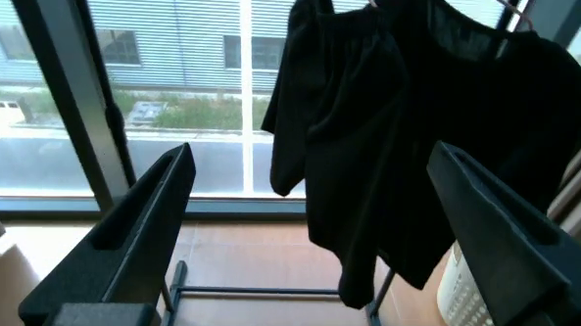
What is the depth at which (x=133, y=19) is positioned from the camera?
3.302 feet

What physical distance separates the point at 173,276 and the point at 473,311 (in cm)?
111.3

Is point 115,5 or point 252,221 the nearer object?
point 115,5

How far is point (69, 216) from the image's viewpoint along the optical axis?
1.512 meters

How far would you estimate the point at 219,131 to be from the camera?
4.230ft

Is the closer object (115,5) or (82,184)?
(115,5)

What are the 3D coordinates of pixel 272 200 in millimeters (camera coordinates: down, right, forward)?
(188, -91, 1606)

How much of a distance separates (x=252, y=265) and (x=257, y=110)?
671mm

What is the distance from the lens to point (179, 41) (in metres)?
1.049

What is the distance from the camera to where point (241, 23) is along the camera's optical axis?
1.011 m

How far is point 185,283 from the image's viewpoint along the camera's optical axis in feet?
4.223

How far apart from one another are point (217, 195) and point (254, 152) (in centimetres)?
35.4

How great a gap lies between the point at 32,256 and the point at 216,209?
796 millimetres

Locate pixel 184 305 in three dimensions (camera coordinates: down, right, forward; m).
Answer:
(0.554, -0.411, 1.214)

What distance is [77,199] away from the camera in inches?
61.66

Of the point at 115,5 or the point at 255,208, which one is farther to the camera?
the point at 255,208

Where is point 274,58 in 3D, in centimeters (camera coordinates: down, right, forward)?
(-35.4, -5.4, 107.1)

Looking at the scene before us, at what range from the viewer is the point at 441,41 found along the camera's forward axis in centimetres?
46.7

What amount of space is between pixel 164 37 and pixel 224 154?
518 millimetres

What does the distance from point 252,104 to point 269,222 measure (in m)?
0.650

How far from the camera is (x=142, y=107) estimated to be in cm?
121.5
